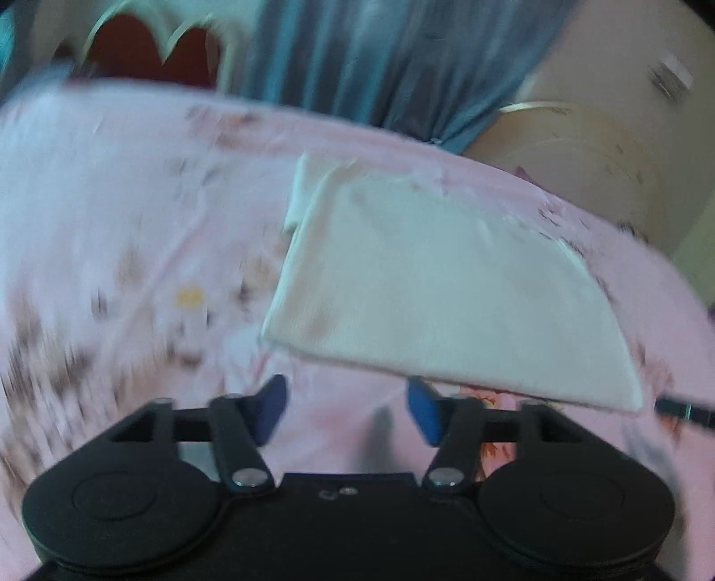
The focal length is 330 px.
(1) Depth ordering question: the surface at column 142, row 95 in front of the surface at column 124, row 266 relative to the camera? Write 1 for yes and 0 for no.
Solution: 0
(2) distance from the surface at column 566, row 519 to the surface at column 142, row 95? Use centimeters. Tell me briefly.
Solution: The distance is about 71.3 cm.
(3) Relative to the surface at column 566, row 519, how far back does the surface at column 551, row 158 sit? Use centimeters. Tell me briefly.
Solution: The gap is 142.6 cm.
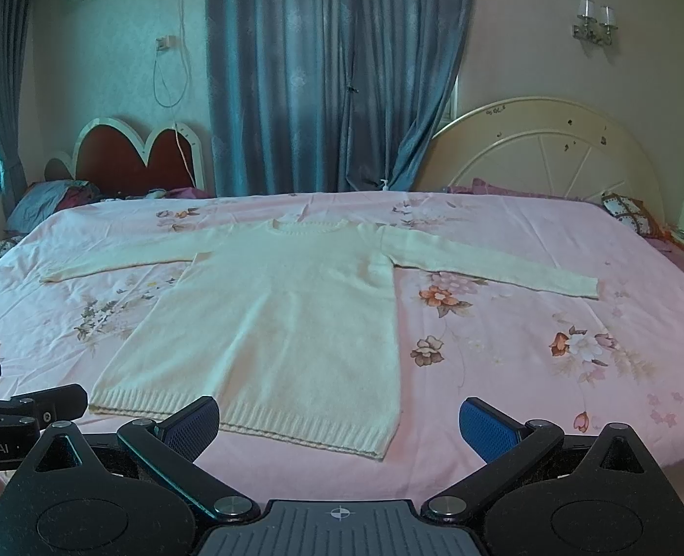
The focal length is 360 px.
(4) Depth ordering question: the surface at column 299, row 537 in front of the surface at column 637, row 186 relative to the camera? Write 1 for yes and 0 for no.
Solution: 1
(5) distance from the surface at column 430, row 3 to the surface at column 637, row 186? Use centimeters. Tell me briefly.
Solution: The distance is about 173.4 cm.
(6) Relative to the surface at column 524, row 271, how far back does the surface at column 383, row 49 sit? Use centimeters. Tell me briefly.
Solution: The gap is 105.7 cm.
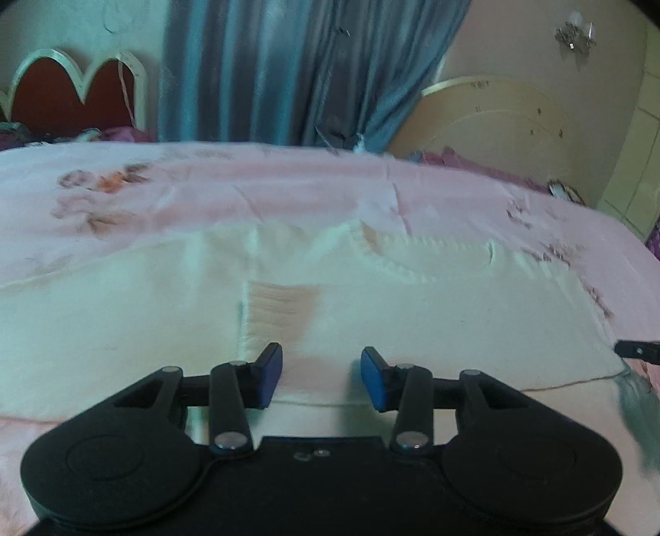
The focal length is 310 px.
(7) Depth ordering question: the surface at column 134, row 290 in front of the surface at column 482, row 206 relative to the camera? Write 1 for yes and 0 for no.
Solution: 1
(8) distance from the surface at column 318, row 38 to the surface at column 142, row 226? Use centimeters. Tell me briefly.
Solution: The distance is about 131.2 cm.
